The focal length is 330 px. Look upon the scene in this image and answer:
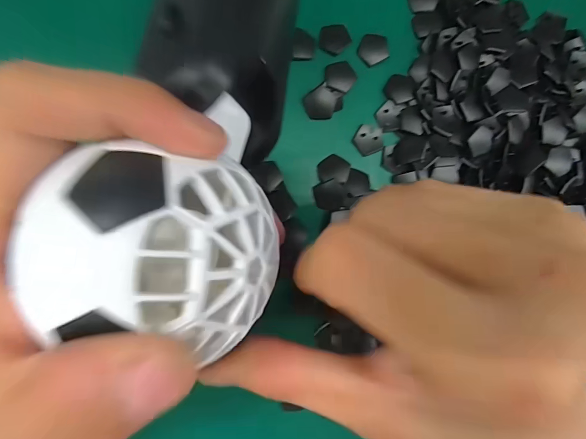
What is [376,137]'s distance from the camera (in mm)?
205

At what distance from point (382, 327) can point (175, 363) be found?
43 millimetres

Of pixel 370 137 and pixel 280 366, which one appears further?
pixel 370 137

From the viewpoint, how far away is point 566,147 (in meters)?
0.21

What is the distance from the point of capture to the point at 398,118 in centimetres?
20.6

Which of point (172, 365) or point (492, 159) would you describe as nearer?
point (172, 365)

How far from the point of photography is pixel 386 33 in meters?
0.21

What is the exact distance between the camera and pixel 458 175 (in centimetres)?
20.2

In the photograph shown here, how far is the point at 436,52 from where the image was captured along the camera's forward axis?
20.7cm

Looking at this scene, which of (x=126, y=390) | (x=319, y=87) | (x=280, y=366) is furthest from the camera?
(x=319, y=87)

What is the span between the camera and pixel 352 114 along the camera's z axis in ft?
0.67

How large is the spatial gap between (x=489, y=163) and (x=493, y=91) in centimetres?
4.7

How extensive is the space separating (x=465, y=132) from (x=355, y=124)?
6.7 cm

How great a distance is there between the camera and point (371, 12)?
20.9 centimetres

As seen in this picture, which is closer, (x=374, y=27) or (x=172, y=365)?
(x=172, y=365)

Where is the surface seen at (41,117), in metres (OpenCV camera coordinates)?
(-0.052, -0.021, 0.067)

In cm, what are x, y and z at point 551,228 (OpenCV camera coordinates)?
(6.7, 0.2, 8.4)

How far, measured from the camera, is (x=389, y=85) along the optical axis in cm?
20.8

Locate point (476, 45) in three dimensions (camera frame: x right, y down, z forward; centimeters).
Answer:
(11.5, -11.0, 20.6)

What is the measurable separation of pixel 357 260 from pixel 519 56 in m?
0.22

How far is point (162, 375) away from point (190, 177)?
0.128ft

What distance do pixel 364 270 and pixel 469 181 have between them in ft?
0.54

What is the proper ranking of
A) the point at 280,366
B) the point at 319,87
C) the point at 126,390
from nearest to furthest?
the point at 126,390 → the point at 280,366 → the point at 319,87
